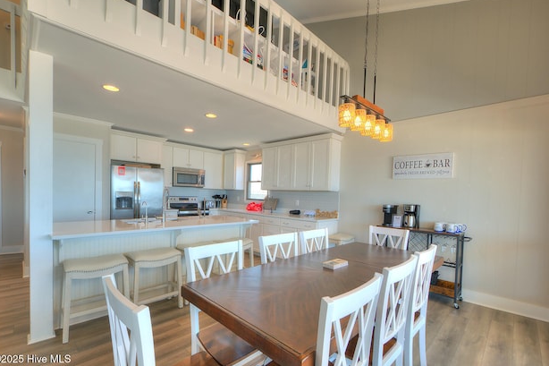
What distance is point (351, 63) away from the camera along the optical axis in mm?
4271

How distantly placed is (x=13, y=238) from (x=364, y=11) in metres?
7.32

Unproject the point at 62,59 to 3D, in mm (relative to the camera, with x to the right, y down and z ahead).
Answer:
(-1753, -1018, 2103)

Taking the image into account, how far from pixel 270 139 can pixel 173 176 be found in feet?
7.29

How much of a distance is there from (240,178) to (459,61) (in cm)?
453

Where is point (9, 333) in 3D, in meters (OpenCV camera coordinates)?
(-2.28, 1.29, 2.17)

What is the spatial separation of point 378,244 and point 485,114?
2083 millimetres

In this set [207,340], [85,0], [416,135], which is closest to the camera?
[207,340]

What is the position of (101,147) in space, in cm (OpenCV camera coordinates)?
(-268, -55, 393)

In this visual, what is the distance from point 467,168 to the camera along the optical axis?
10.4 feet

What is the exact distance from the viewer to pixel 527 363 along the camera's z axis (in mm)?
1957

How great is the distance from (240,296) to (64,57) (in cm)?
235

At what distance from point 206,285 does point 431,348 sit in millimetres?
2044

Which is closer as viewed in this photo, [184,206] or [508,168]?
[508,168]

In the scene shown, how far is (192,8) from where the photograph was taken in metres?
2.67

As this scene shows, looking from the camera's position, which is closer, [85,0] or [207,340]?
[207,340]

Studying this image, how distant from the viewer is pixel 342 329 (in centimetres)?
113

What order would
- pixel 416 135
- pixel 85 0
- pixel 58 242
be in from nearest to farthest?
pixel 85 0, pixel 58 242, pixel 416 135

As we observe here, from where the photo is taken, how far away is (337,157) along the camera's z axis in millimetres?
4368

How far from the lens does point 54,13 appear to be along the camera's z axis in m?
1.65

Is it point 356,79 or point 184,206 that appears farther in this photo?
point 184,206

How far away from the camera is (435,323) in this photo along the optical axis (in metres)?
2.55

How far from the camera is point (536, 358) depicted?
2.03 m
